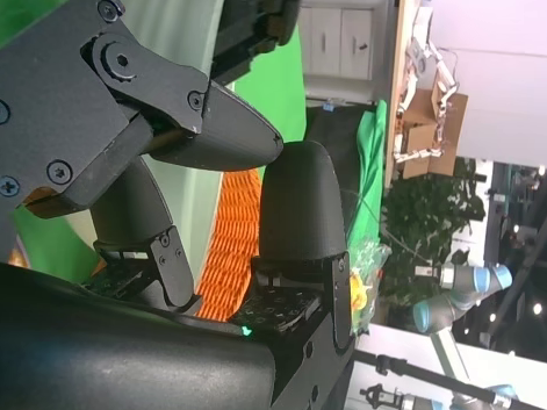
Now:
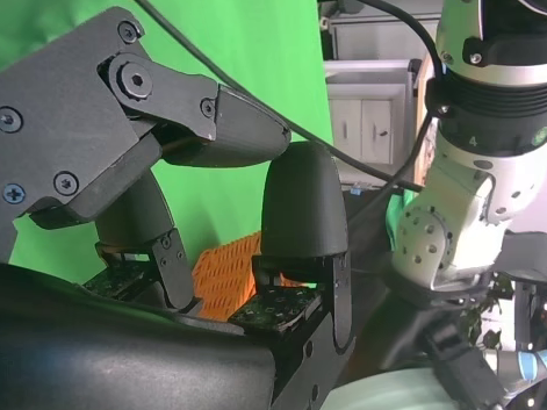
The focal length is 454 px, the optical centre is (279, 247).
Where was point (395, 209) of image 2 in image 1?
[367, 127]
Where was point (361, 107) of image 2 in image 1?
[341, 17]
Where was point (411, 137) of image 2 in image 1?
[391, 51]
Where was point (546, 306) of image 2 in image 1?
[516, 228]
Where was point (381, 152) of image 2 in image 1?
[360, 67]
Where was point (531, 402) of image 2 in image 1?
[492, 317]
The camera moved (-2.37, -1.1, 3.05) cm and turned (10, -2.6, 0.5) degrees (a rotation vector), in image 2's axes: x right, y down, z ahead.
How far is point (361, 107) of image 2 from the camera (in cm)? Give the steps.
Same point in image 1: (341, 17)
Lens distortion: small
Without the rotation = (341, 17) rotated by (-10, 2.6, -0.5) degrees = (356, 108)
Parallax in x = 356 − 361 = -5 px, too small to triangulate
Depth ≈ 226.2 cm
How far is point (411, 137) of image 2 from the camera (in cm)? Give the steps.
Same point in image 1: (391, 51)
Lens distortion: small
Without the rotation = (391, 51) rotated by (-10, 2.6, -0.5) degrees = (405, 137)
Parallax in x = 405 − 411 = -6 px, too small to triangulate
Depth ≈ 228.7 cm
